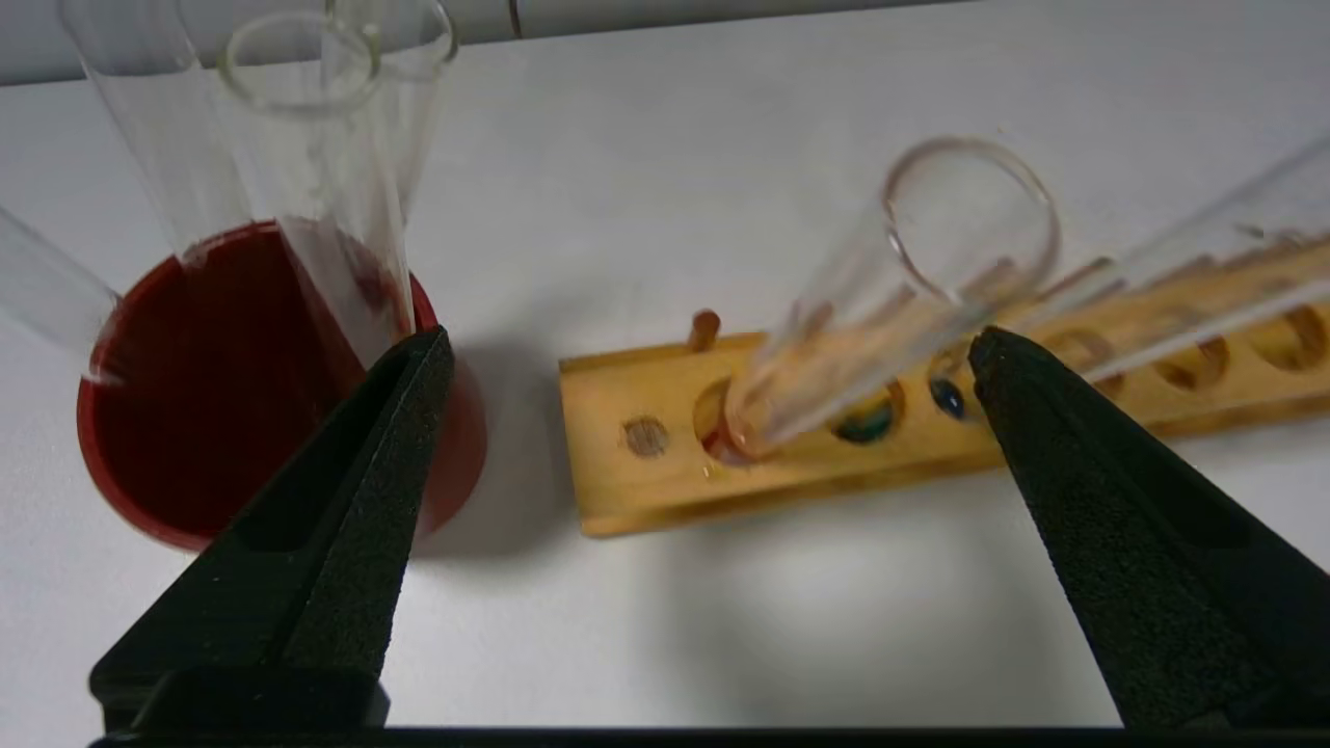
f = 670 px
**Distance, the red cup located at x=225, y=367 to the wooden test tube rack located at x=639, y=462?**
The distance is about 12.1cm.

